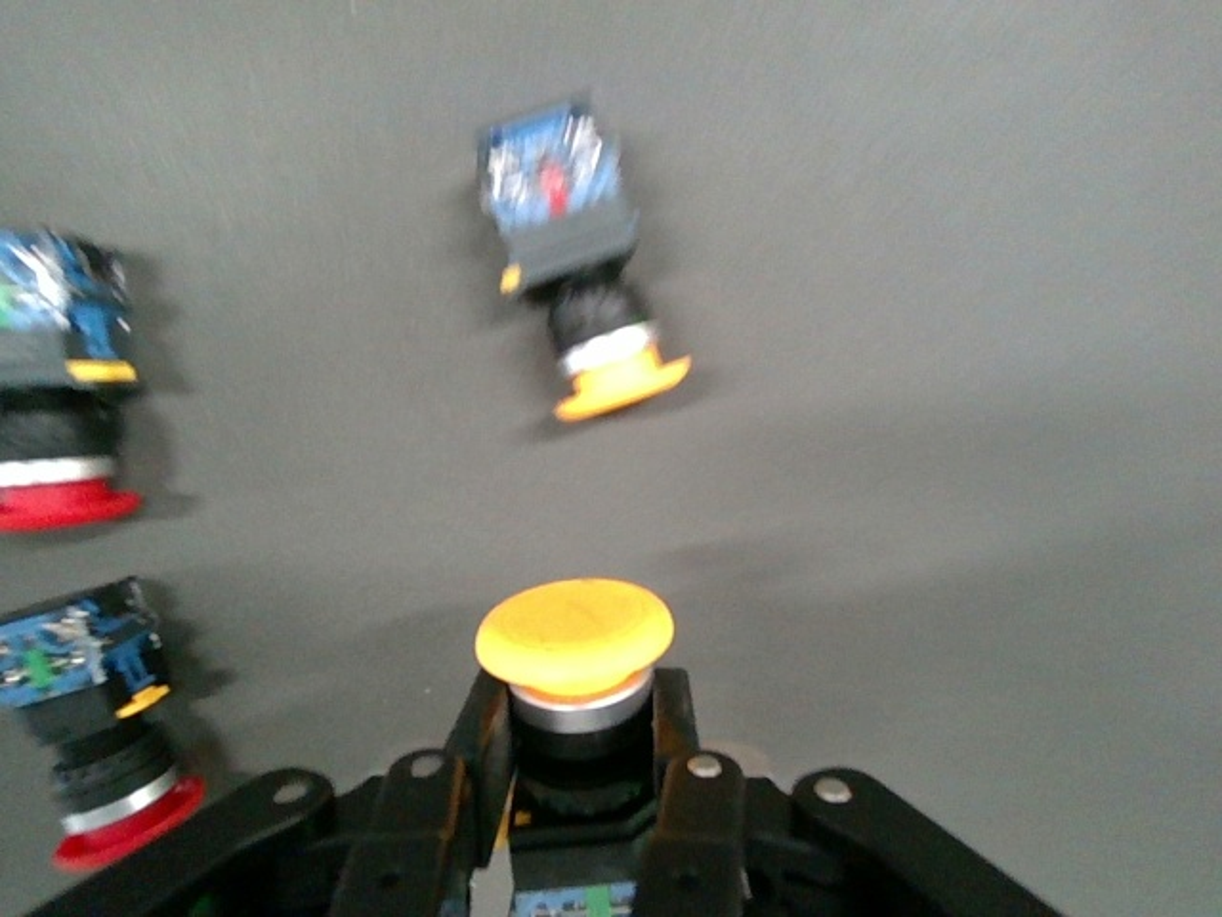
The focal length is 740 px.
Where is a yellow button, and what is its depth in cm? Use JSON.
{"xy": [569, 639], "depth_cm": 14.3}
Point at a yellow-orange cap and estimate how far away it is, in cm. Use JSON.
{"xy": [621, 383], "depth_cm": 20.1}
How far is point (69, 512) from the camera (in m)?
0.201
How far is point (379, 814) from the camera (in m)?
0.105
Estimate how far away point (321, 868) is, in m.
0.105
